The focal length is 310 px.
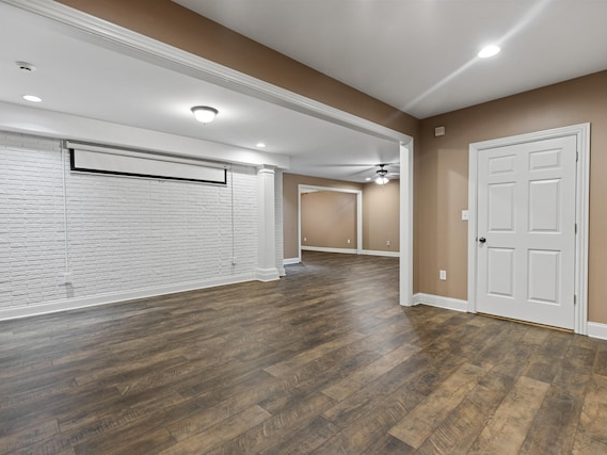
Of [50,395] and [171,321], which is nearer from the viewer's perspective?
[50,395]

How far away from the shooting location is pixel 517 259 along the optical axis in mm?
3596

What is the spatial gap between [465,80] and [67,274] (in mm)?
5369

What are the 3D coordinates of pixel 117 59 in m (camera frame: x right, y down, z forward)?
(-1.56, -1.41, 2.51)

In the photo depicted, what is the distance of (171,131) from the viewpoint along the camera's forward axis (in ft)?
15.3

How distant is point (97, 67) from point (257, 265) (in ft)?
14.4

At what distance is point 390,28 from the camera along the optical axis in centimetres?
232

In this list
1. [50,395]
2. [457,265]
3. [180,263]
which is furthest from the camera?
[180,263]

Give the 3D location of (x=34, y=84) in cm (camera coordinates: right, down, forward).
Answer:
(-269, -143, 297)

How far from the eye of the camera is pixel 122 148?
14.8ft

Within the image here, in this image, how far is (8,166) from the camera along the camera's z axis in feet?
12.0

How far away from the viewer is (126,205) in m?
4.58

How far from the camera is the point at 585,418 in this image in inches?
73.9

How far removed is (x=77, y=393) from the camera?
205 centimetres

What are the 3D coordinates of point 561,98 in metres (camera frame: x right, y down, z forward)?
(2.68, -1.34, 3.29)

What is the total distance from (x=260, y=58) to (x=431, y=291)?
3.59 metres

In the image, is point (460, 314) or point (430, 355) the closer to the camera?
point (430, 355)

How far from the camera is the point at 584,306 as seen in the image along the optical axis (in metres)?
3.19

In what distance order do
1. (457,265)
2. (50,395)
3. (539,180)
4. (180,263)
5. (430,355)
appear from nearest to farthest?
(50,395) < (430,355) < (539,180) < (457,265) < (180,263)

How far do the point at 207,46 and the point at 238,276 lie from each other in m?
4.52

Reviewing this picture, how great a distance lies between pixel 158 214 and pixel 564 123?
5.41 meters

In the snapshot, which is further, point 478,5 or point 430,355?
point 430,355

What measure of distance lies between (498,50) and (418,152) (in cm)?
176
